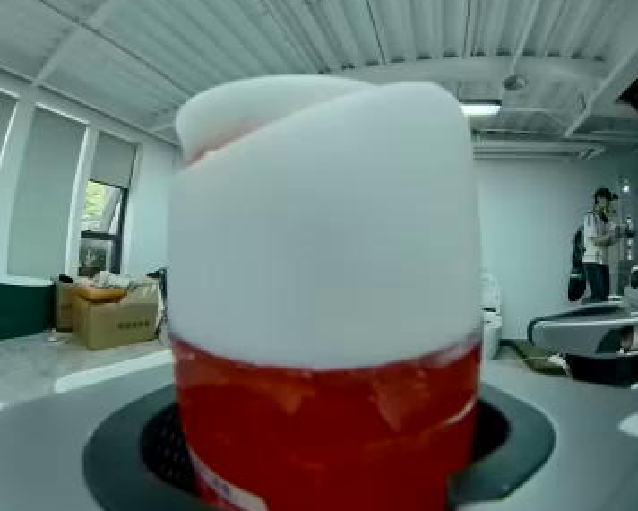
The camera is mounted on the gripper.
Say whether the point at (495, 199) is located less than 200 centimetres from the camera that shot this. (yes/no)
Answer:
No.
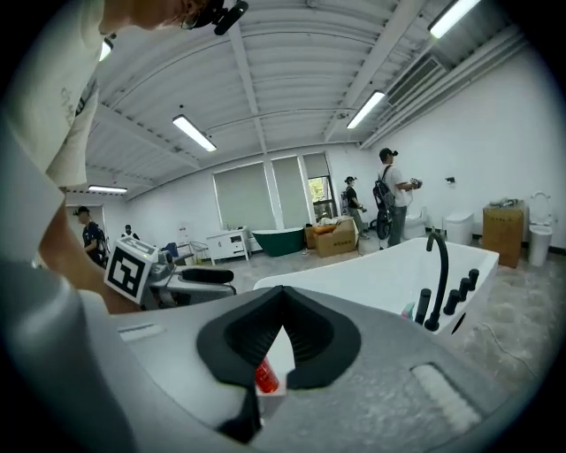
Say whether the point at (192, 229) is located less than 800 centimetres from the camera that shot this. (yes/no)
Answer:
Yes.
